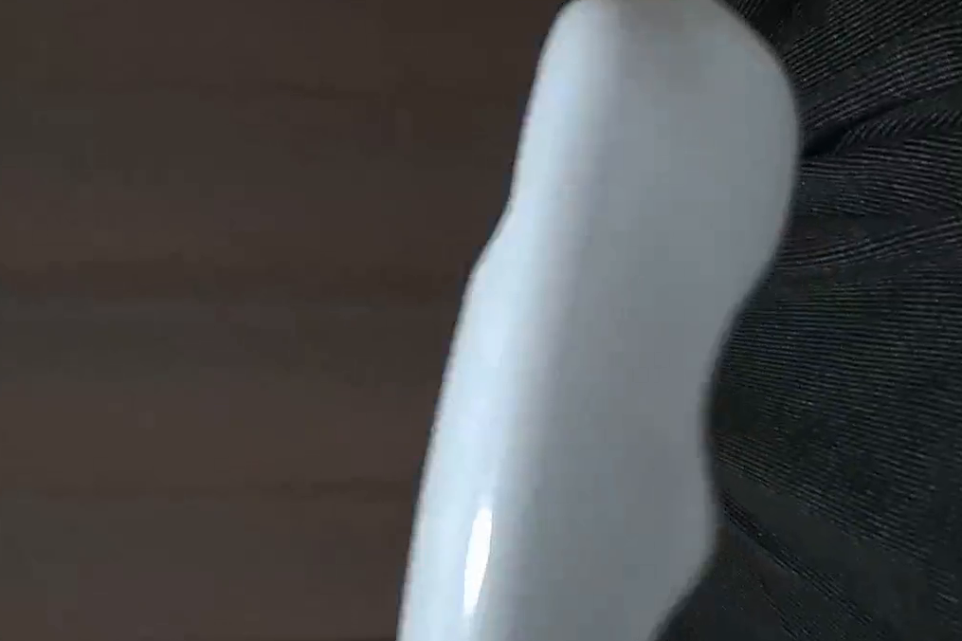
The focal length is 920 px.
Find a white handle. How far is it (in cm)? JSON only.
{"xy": [571, 504], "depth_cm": 8.2}
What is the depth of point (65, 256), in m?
1.037
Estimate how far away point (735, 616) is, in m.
0.293
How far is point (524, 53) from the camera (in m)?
1.073
